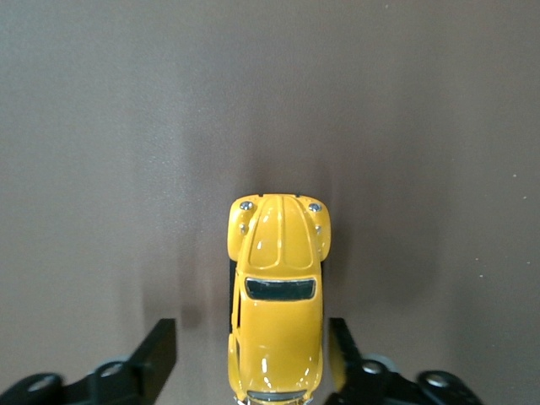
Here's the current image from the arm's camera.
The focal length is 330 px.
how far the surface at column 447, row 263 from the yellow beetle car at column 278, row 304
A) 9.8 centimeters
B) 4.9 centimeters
A)
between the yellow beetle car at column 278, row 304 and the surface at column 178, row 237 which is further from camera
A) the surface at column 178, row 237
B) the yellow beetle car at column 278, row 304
A)
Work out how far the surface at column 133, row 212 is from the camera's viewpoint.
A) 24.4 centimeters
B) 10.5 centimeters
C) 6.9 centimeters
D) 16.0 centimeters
D)
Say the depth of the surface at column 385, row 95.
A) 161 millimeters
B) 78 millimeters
A)
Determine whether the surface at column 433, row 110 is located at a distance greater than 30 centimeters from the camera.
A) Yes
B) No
B)
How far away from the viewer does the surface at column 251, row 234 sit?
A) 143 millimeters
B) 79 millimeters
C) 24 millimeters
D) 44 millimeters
A)
